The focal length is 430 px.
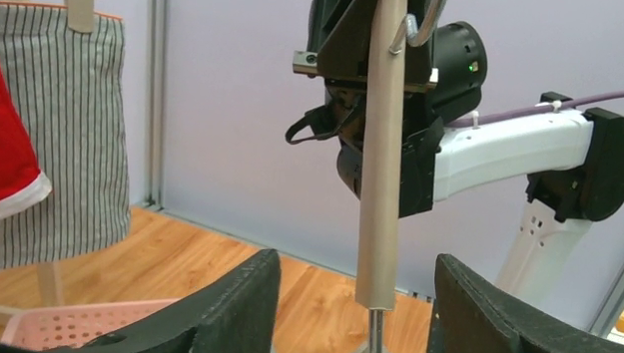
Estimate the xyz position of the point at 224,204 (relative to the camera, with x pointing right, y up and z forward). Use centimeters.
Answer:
(-20.1, -6.8, 102.6)

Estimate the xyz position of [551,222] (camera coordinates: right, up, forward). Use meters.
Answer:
(0.262, -0.050, 0.444)

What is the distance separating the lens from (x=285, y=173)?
945 mm

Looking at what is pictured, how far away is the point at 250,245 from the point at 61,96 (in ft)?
1.797

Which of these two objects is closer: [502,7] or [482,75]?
[482,75]

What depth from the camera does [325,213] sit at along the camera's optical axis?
0.943 m

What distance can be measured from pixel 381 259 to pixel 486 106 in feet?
2.228

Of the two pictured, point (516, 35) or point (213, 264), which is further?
point (213, 264)

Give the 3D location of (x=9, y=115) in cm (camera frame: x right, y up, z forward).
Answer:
(-24.8, 5.0, 38.4)

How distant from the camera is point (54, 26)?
15.84 inches

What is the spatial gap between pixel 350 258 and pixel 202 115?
0.452 metres

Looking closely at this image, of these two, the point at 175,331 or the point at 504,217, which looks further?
the point at 504,217

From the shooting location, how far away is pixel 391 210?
6.26 inches

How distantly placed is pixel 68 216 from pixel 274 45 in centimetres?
53.0

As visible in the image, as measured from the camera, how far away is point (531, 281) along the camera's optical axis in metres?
0.472

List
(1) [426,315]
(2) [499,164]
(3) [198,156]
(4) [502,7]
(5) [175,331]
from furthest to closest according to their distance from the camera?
1. (3) [198,156]
2. (1) [426,315]
3. (4) [502,7]
4. (2) [499,164]
5. (5) [175,331]

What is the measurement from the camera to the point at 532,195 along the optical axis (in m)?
0.470

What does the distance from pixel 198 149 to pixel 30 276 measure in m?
0.404

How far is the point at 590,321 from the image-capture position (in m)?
0.795

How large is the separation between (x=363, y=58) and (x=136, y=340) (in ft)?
0.570

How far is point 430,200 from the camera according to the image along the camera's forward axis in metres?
0.355

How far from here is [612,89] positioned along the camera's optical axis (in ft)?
2.207

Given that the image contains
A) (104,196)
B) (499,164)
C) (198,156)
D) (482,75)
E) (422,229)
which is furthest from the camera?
(198,156)
